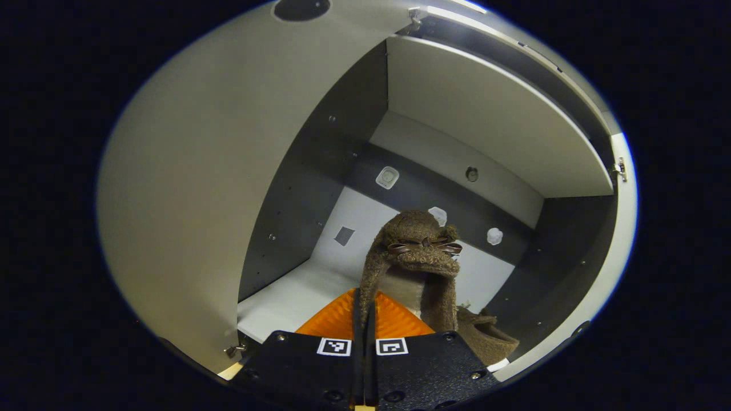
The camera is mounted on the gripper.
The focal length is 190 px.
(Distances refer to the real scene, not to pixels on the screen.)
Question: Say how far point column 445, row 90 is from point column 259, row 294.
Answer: 461 mm.

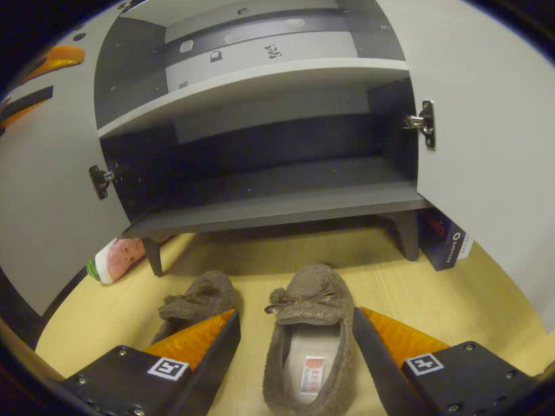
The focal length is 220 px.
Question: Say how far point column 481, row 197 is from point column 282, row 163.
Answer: 453 mm.

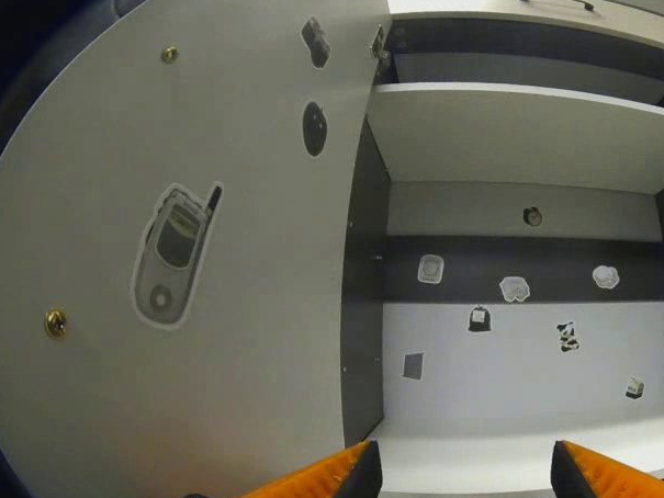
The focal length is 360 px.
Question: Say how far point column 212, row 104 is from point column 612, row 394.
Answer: 626 mm.

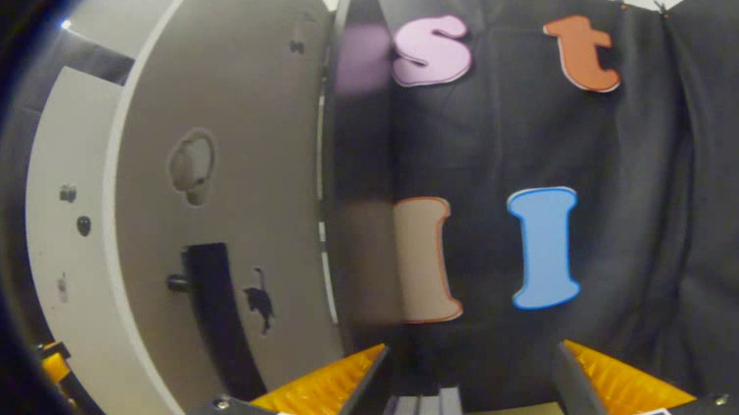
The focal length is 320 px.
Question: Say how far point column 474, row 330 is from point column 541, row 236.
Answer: 304 mm.

